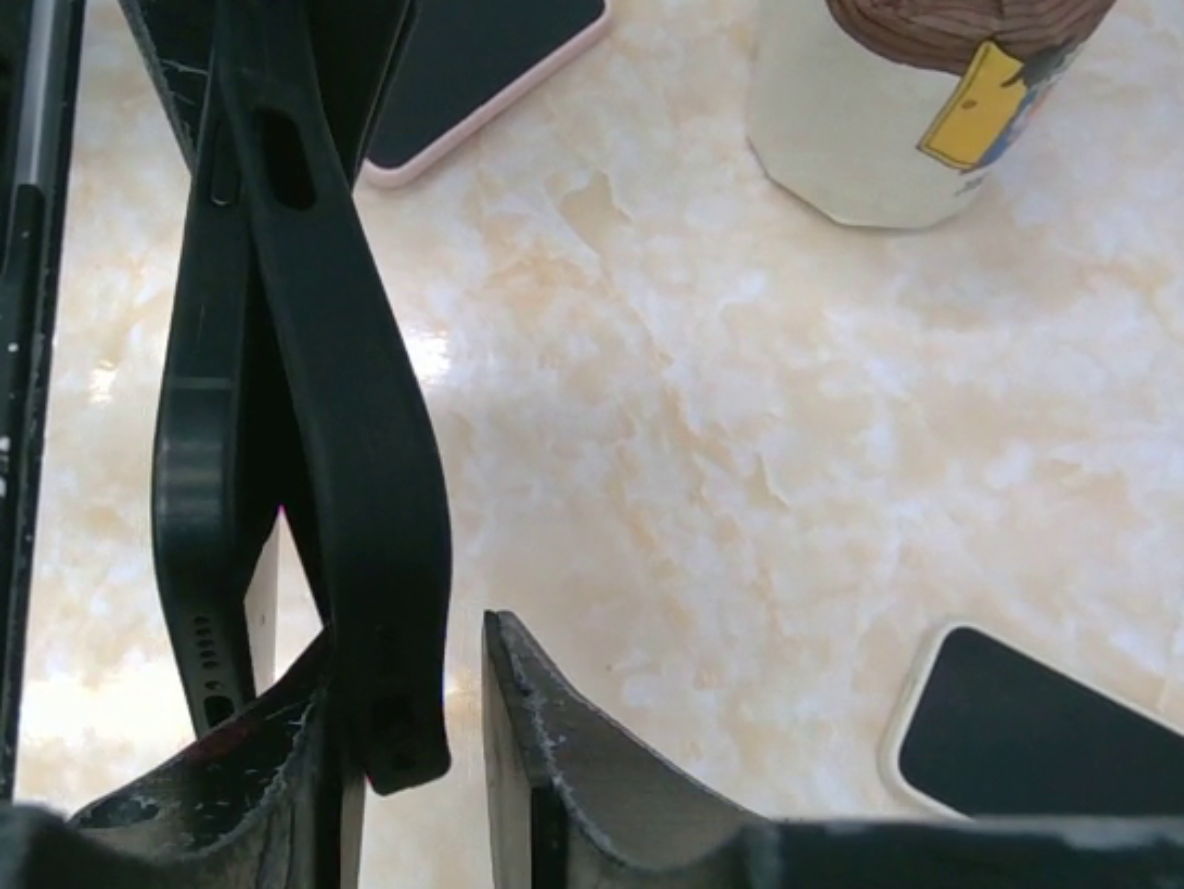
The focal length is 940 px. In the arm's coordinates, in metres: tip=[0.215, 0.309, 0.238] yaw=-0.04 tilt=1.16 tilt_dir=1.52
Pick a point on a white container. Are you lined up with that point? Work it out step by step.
White container: pixel (890, 102)
Spot straight below the gripper: (428, 634)
Offset right in the image ≈ 0.174 m
Offset up in the image ≈ 0.226 m
Image right, in the arm's axes = (cos(yaw), sin(yaw)) = (cos(-0.04), sin(-0.04)) = (0.999, -0.040)
Image up, in the arm's axes = (-sin(yaw), cos(yaw)) = (0.040, 0.999)
Move = offset right × image right + offset up × image up = 0.174 × (0.999, -0.040) + 0.226 × (0.040, 0.999) = (0.183, 0.219) m
New position = tip + move = (0.215, 0.309) + (0.183, 0.219) = (0.398, 0.528) m
Length of the move = √(0.183² + 0.219²) = 0.285 m
Lined up (within 0.02 m)? 0.285 ≥ 0.02, so no
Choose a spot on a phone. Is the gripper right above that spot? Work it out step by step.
Phone: pixel (1018, 742)
Spot straight below the gripper: (428, 634)
Offset right in the image ≈ 0.228 m
Offset up in the image ≈ -0.007 m
Image right, in the arm's axes = (cos(yaw), sin(yaw)) = (cos(-0.04), sin(-0.04)) = (0.999, -0.040)
Image up, in the arm's axes = (-sin(yaw), cos(yaw)) = (0.040, 0.999)
Move = offset right × image right + offset up × image up = 0.228 × (0.999, -0.040) + (-0.007) × (0.040, 0.999) = (0.227, -0.016) m
New position = tip + move = (0.215, 0.309) + (0.227, -0.016) = (0.442, 0.293) m
Length of the move = √(0.227² + (-0.016)²) = 0.228 m
Lined up (within 0.02 m)? 0.228 ≥ 0.02, so no
